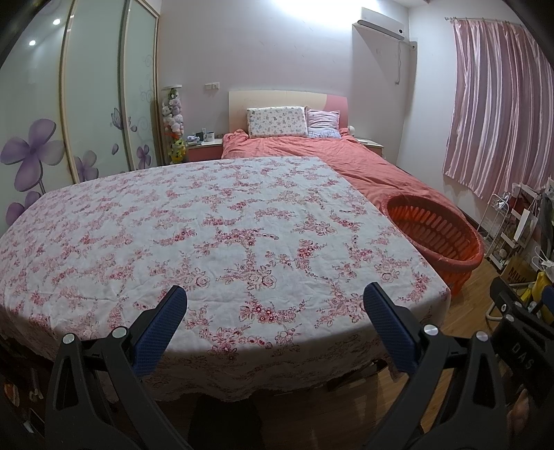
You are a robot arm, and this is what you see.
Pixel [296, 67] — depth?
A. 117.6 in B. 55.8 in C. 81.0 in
C. 81.0 in
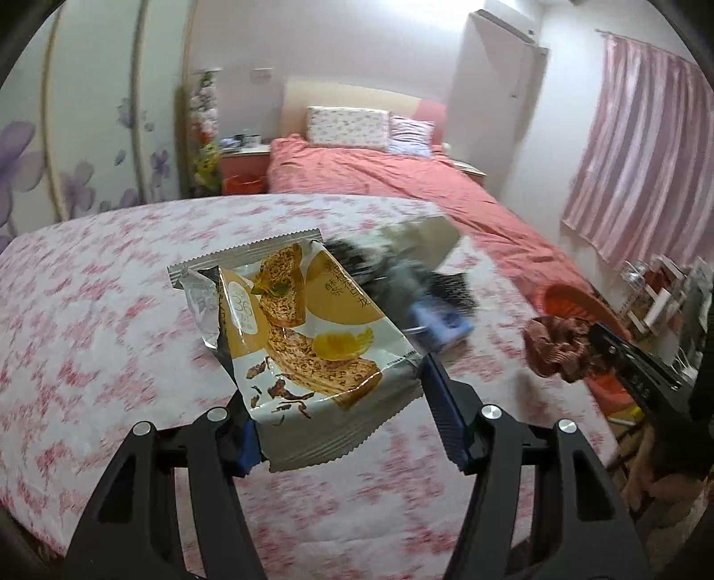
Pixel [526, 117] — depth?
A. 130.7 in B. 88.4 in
B. 88.4 in
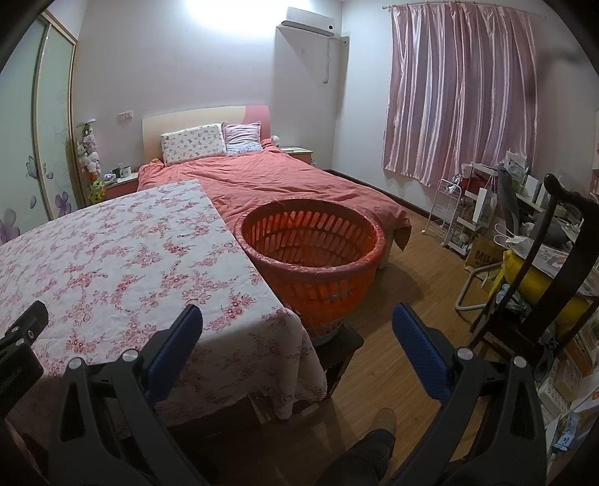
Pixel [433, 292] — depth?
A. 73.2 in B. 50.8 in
B. 50.8 in
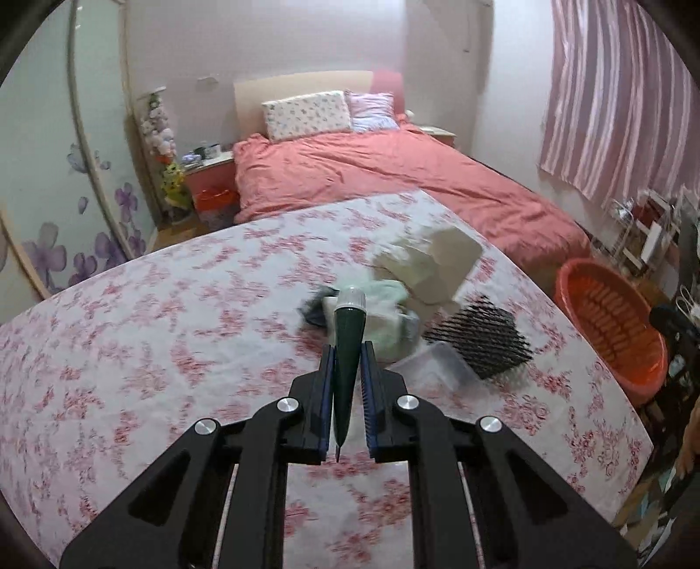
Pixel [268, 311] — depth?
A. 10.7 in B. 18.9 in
A. 10.7 in
